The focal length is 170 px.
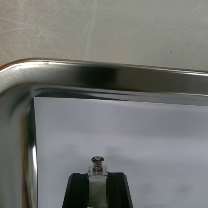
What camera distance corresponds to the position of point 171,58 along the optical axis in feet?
0.350

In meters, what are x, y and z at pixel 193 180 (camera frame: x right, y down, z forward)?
(0.067, 0.057, 0.129)

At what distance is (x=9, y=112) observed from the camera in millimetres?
95

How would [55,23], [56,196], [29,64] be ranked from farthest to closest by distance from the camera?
[56,196] > [55,23] > [29,64]

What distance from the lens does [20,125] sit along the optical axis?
4.03 inches

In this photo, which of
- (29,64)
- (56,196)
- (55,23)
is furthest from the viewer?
(56,196)

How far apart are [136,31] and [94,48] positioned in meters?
0.027

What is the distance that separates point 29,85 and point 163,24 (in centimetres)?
8.4

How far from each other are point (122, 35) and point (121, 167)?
0.294 ft

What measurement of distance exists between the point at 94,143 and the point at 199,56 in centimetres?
8.8

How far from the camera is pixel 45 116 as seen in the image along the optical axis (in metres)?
0.109

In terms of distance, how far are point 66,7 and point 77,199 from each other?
10.3 cm

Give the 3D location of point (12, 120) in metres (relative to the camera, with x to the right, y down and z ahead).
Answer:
(-0.054, 0.010, 0.098)

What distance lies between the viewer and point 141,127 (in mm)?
116

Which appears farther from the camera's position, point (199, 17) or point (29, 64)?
point (199, 17)

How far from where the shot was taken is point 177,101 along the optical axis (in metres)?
0.110

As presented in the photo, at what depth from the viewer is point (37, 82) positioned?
0.251ft

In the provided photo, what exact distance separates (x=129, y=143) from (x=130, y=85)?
53 millimetres

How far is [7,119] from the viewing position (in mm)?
96

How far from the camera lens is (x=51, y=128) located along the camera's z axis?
0.112 m

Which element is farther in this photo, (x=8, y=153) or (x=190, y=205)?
(x=190, y=205)

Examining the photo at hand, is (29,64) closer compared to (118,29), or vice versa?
(29,64)

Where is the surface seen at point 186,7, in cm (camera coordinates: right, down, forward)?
(4.9, -5.7, 9.9)
